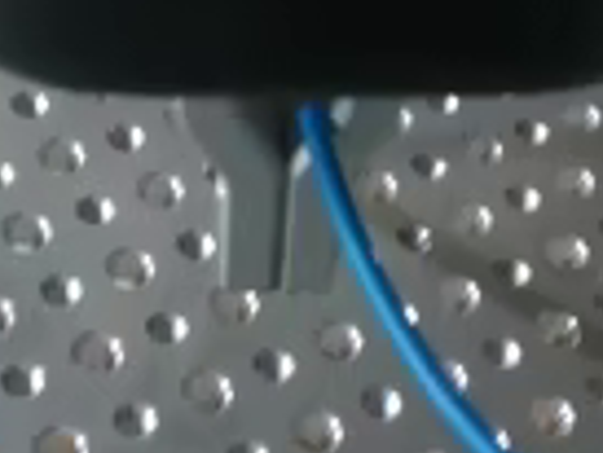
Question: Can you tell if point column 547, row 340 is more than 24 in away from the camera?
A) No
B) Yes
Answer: A) No

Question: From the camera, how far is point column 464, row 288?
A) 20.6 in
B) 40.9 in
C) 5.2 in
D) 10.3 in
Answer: D) 10.3 in

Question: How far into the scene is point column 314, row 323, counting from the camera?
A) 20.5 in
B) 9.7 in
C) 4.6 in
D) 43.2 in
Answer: B) 9.7 in

